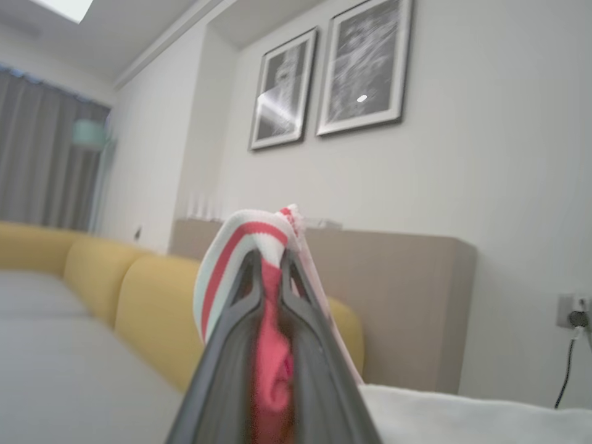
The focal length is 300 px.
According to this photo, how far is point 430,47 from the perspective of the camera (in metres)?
1.253

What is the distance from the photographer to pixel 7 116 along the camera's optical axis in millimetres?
2476

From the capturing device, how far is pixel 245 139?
1887mm

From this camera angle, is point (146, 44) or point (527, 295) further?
point (146, 44)

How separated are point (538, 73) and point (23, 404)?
1.662 meters

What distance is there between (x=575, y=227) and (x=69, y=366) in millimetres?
1460

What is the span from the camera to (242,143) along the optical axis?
74.31 inches

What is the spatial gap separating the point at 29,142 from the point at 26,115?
0.254m

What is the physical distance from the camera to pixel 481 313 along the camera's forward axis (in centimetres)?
95.3

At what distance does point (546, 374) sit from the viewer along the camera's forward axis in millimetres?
822

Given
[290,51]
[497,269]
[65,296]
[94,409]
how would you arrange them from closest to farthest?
[94,409] → [497,269] → [65,296] → [290,51]

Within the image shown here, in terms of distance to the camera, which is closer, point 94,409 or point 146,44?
point 94,409

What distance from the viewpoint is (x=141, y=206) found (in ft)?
6.855

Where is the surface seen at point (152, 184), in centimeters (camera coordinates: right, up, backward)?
(-99.9, 26.3, -202.7)

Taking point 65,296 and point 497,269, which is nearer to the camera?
point 497,269

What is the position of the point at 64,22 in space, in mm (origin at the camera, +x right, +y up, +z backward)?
(-1901, 1654, -2297)

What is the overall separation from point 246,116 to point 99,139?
1683 mm

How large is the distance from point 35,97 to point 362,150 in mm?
3190

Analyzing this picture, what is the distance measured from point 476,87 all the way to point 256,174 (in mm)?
1093

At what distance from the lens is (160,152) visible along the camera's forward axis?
203.7cm

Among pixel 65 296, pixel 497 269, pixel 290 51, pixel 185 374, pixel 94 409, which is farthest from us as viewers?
pixel 290 51

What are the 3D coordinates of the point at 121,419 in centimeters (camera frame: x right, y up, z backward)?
(-37.7, -42.9, -59.0)

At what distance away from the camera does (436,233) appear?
1095mm
